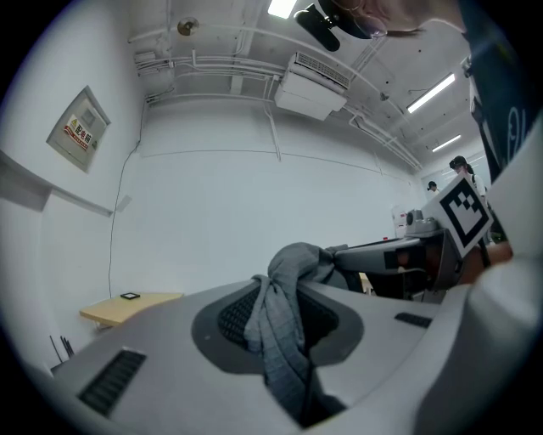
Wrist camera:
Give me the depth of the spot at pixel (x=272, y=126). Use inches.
59.6 in
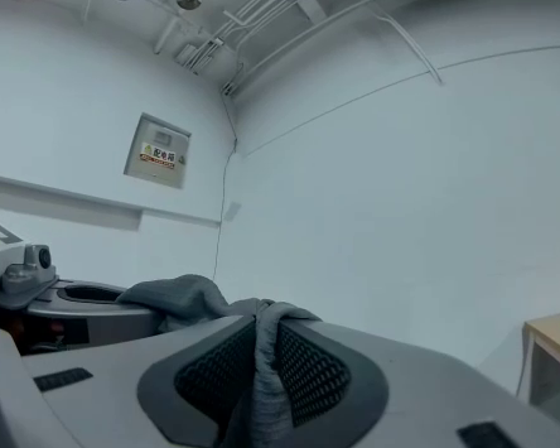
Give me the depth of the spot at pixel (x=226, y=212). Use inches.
64.6 in
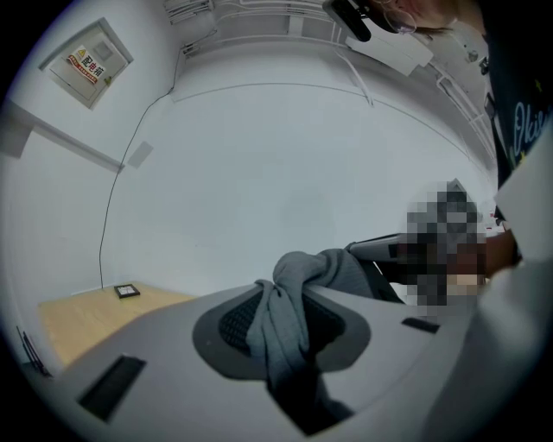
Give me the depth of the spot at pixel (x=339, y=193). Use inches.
24.7 in
